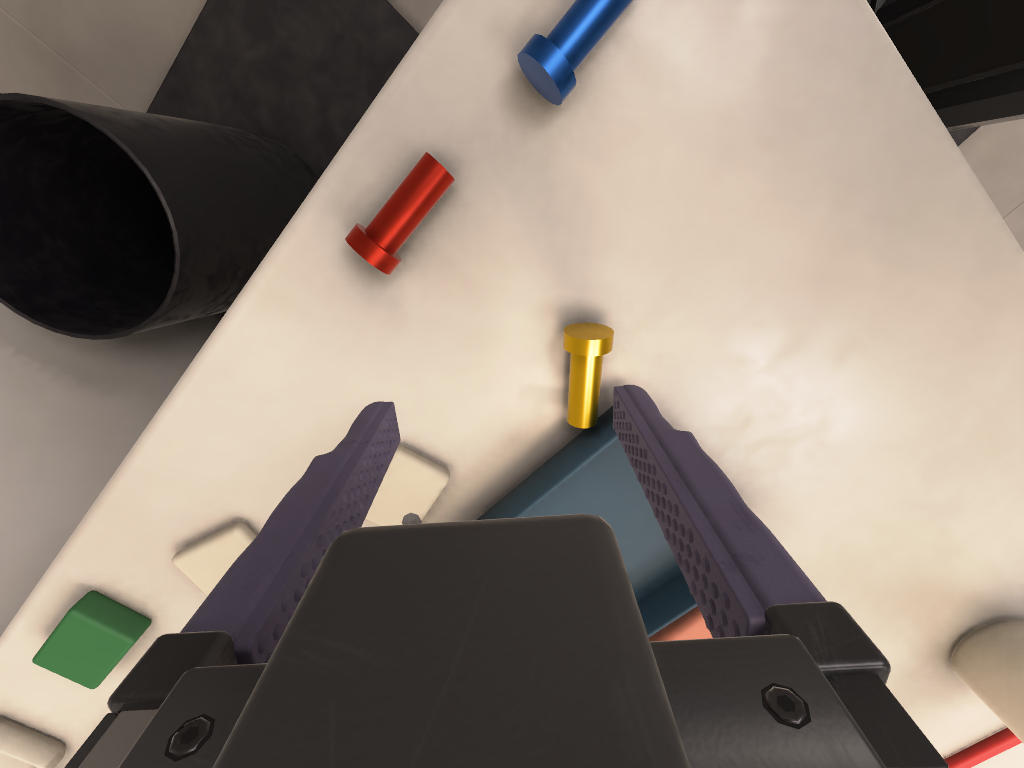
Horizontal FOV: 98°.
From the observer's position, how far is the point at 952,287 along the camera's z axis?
0.221 meters

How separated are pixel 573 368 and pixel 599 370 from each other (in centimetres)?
1.3

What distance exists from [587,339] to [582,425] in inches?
1.91

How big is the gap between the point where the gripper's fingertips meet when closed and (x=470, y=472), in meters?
0.098

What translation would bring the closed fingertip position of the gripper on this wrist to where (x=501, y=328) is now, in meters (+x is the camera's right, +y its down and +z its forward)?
(-0.003, -0.039, 0.057)

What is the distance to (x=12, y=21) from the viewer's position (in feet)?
2.787

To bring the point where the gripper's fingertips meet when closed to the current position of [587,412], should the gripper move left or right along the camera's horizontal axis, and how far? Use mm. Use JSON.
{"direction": "right", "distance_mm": 41}

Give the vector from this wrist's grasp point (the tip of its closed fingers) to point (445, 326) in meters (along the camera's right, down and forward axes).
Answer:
(-0.031, -0.040, 0.056)

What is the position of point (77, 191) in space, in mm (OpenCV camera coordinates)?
(-692, -306, 710)

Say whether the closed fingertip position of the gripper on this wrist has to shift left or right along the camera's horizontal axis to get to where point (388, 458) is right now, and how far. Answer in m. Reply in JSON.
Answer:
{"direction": "left", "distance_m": 0.040}

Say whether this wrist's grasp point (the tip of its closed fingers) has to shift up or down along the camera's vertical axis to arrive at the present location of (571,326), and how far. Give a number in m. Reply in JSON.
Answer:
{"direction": "up", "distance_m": 0.039}

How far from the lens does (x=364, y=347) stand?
0.227m

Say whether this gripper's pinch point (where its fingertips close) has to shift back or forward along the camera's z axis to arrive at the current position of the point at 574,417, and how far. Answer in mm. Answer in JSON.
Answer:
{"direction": "forward", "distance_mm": 60}

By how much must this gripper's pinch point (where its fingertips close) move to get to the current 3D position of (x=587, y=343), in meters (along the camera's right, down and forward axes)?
(0.037, -0.030, 0.035)

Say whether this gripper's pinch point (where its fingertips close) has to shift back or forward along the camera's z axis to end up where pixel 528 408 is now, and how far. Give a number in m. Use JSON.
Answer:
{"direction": "forward", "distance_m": 0.073}

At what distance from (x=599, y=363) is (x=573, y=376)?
0.014 m

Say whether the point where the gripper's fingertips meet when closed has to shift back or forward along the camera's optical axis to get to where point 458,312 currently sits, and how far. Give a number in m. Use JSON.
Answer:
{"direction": "forward", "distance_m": 0.053}

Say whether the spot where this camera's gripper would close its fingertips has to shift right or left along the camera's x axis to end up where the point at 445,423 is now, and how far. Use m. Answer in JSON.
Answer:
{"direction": "left", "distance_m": 0.034}

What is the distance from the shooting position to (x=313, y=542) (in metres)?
0.097

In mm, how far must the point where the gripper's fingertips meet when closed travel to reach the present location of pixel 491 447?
86
